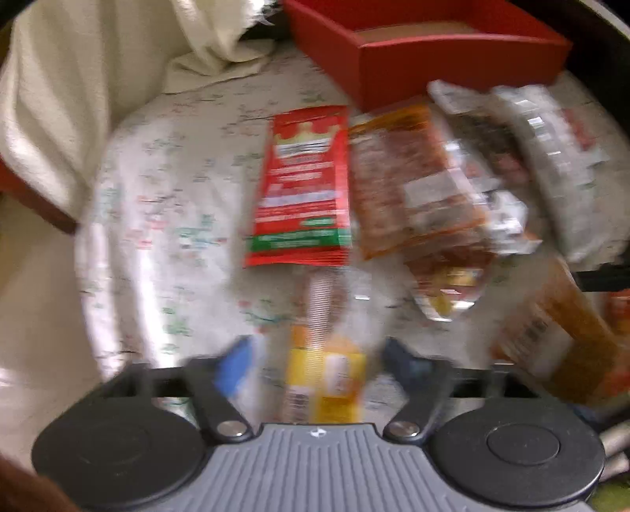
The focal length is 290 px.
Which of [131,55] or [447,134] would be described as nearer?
[447,134]

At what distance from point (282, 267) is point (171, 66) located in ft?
0.947

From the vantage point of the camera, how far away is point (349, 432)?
6.1 centimetres

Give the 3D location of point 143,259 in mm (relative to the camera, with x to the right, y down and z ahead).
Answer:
(-126, -10, 188)

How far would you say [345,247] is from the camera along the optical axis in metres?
0.145

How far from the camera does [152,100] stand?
263 mm

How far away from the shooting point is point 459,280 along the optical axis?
146 millimetres

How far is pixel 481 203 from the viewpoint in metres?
0.140

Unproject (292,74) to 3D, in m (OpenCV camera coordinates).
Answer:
(-0.024, -0.200, 0.247)

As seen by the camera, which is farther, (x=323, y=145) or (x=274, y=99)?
(x=274, y=99)

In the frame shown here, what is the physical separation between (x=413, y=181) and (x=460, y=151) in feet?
0.189

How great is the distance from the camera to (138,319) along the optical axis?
0.175 m

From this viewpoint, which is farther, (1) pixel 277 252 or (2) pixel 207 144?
(2) pixel 207 144

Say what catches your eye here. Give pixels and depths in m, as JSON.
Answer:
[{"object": "red sachet", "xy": [305, 185], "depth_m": 0.163}, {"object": "yellow stick packet", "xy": [325, 384], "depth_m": 0.137}, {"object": "red box", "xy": [453, 51], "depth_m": 0.154}, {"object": "flowered worktop", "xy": [165, 221], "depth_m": 0.197}]

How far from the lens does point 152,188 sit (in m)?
0.209

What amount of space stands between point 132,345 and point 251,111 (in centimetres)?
21.5

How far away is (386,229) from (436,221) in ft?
0.086

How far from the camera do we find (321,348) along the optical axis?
0.476 ft
